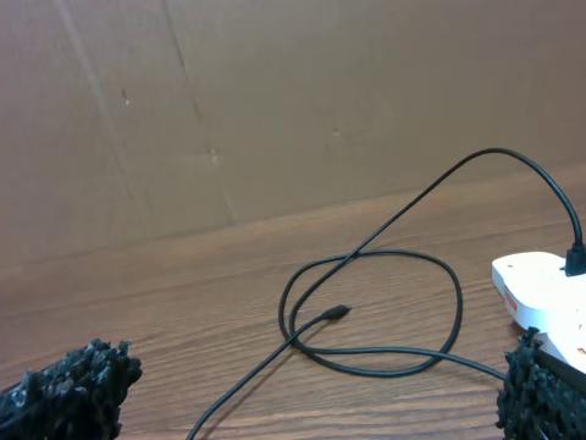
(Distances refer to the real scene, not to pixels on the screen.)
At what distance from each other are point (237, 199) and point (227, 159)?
6.7 centimetres

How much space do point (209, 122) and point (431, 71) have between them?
1.074 ft

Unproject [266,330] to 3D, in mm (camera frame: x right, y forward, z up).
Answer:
(-25, 395, -109)

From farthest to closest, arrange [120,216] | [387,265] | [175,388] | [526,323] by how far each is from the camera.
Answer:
[120,216] → [387,265] → [175,388] → [526,323]

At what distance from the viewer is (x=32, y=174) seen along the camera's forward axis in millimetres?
653

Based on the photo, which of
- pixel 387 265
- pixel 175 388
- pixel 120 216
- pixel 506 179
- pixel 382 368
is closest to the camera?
pixel 382 368

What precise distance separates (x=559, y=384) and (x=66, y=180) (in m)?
0.718

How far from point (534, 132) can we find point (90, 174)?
682 mm

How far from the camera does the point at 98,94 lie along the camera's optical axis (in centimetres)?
59.2

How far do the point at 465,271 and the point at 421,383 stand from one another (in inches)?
5.90

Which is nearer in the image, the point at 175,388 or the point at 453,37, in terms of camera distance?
the point at 175,388

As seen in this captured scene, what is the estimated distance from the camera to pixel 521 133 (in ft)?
1.845

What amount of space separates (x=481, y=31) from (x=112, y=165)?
1.879 feet

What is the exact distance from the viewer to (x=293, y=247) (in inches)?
21.09

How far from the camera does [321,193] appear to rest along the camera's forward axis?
24.65 inches

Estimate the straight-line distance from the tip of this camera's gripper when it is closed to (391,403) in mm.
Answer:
225

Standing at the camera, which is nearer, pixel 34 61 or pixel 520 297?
pixel 520 297

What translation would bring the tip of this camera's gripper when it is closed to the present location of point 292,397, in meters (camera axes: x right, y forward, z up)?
(-0.006, 0.220, -0.106)

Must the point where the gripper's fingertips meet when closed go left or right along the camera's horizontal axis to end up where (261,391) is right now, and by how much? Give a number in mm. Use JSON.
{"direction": "left", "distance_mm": 31}

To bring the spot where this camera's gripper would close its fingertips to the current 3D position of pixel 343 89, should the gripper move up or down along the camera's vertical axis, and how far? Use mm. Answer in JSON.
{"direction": "up", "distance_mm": 219}

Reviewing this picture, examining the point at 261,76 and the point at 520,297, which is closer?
the point at 520,297

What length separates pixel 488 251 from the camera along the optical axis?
419 millimetres

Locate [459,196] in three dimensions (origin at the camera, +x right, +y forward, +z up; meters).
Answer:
(0.239, 0.553, 0.034)

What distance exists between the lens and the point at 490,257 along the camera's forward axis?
0.410m

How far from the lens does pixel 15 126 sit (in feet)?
2.040

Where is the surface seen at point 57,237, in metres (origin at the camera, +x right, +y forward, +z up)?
(-0.398, 0.698, -0.030)

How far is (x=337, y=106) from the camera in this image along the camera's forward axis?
0.569 metres
